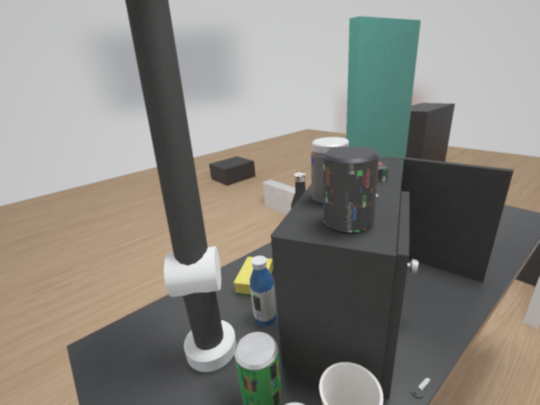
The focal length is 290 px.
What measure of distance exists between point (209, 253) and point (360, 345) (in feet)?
0.903

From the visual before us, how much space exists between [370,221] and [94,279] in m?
2.269

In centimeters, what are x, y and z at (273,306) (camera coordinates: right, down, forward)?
(0.8, 22.3, 63.0)

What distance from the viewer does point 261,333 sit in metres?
0.468

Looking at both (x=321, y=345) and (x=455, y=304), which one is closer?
(x=321, y=345)

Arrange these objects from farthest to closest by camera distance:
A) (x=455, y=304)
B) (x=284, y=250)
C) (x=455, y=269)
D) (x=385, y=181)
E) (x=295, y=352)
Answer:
(x=455, y=269), (x=455, y=304), (x=385, y=181), (x=295, y=352), (x=284, y=250)

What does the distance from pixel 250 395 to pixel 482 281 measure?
60.3 cm

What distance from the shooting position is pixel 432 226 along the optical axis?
2.402 feet

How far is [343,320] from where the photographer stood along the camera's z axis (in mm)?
439

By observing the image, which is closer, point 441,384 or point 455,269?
point 441,384

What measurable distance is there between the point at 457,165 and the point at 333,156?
419 mm

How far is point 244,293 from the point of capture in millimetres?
724

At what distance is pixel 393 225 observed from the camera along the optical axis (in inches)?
16.95

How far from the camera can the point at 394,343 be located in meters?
0.426

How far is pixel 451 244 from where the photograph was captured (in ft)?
2.351

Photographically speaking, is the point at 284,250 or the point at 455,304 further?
the point at 455,304

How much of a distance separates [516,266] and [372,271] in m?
0.619

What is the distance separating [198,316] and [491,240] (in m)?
0.647

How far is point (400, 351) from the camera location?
55.6cm

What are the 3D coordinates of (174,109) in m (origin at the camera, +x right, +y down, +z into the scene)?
(-0.138, -0.135, 0.426)

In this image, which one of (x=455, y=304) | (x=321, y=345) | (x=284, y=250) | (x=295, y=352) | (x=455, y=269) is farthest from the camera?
(x=455, y=269)

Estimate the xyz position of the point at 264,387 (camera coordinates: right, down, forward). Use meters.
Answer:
(-0.008, 0.274, 0.435)

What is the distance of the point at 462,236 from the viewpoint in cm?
69.5
